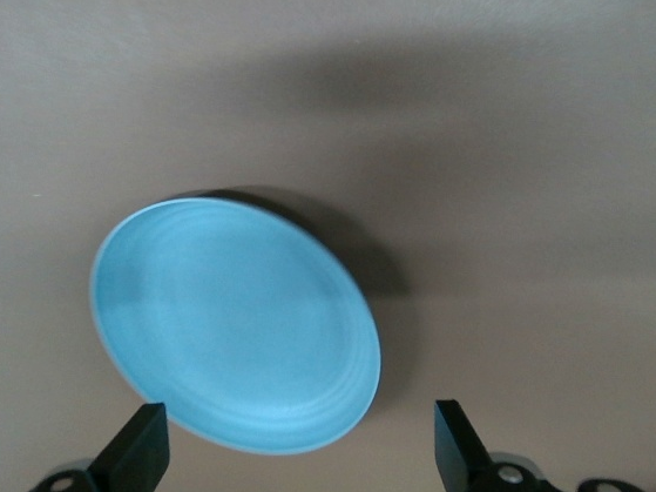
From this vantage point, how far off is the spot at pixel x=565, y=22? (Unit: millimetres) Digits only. 197
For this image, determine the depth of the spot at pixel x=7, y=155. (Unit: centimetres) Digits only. 30.8
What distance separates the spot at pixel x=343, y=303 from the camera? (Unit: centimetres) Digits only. 28.7
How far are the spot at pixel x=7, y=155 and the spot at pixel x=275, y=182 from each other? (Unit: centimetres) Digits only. 19.3
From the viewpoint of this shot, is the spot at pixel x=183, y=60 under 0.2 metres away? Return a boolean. False
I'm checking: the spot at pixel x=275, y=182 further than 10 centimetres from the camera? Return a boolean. True
